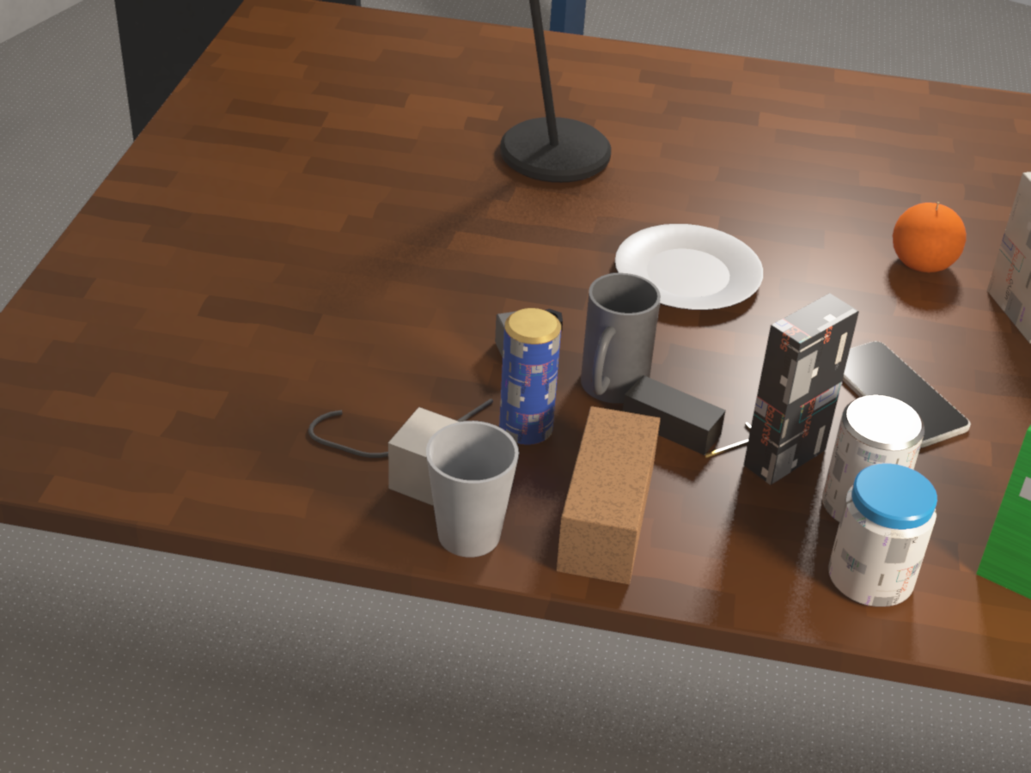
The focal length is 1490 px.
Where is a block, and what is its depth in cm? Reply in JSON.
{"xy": [676, 414], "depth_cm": 145.5}
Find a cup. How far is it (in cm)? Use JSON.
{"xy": [467, 502], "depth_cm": 128.3}
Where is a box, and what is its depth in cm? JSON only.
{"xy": [799, 386], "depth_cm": 136.2}
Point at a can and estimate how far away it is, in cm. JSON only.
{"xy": [870, 444], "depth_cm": 132.0}
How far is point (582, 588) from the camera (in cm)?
131.6
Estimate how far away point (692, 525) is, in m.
1.38
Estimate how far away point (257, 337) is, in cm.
157.1
